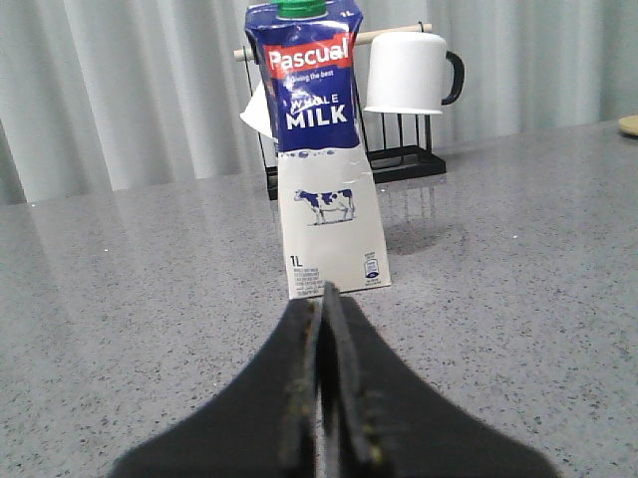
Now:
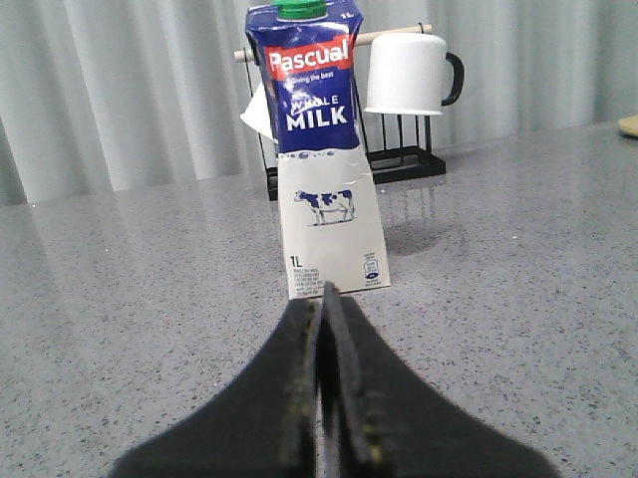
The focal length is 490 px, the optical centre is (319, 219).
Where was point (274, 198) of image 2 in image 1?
[274, 197]
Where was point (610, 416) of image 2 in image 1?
[612, 416]
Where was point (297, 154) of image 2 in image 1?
[297, 153]
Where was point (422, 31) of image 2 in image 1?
[422, 30]
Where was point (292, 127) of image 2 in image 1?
[292, 126]
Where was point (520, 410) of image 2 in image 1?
[521, 410]
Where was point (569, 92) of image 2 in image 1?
[570, 91]
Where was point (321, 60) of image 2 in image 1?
[321, 58]
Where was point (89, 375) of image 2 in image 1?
[88, 375]
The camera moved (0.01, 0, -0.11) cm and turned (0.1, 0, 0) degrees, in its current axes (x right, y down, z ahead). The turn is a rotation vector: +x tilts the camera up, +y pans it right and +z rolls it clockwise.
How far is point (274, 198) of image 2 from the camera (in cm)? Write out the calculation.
In image 1: (274, 197)
Lens distortion: small
Corrected for the turn = (274, 197) rotated by (-0.1, 0, 0) degrees = (274, 198)
Parallax in x = 274 - 274 = 0 px, too small to triangulate
Depth ≈ 60.8 cm
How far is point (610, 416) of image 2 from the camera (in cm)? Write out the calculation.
In image 1: (612, 416)
Lens distortion: small
Corrected for the turn = (612, 416) rotated by (-0.1, 0, 0) degrees = (612, 417)
Parallax in x = 612 - 610 = 2 px, too small to triangulate
Depth ≈ 22.0 cm
